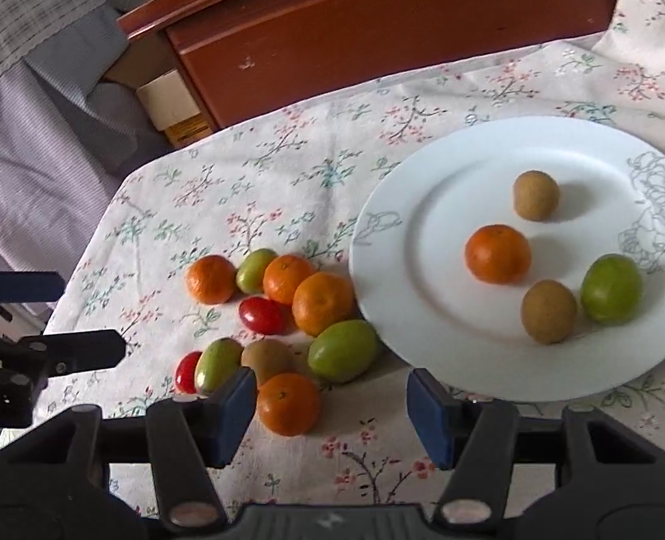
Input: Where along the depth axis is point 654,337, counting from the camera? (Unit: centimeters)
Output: about 16.3 cm
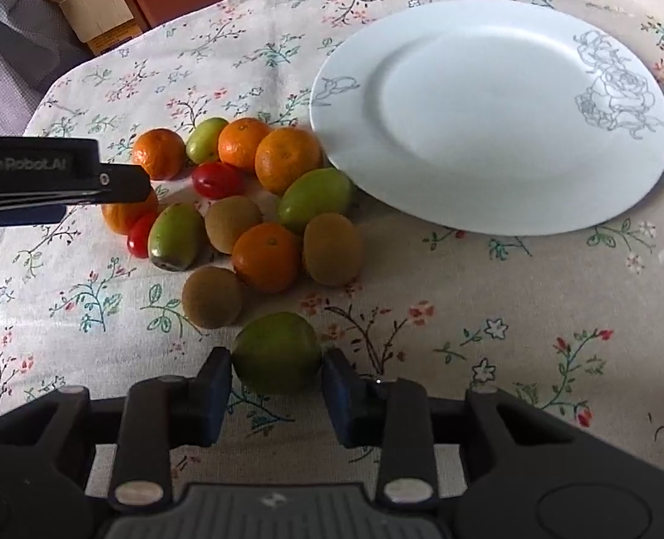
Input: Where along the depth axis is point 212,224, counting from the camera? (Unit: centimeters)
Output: about 20.3 cm
